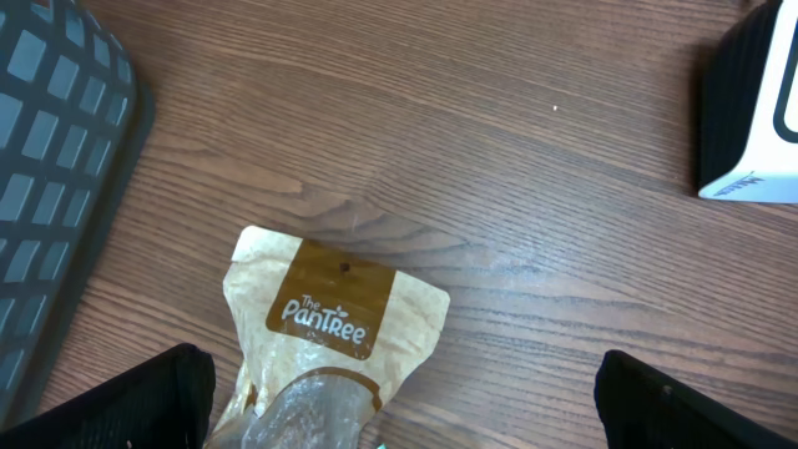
### The brown snack pouch at (339, 318) doesn't move. Which way, right or left, does the grey basket at (70, 92) need to travel in the image to reach it?
right

### is the grey basket at (70, 92) down or up from the brown snack pouch at (339, 318) in the frame
up

### Would the fingertips move past the grey basket at (70, 92) with the gripper advancing 26 cm?
Yes

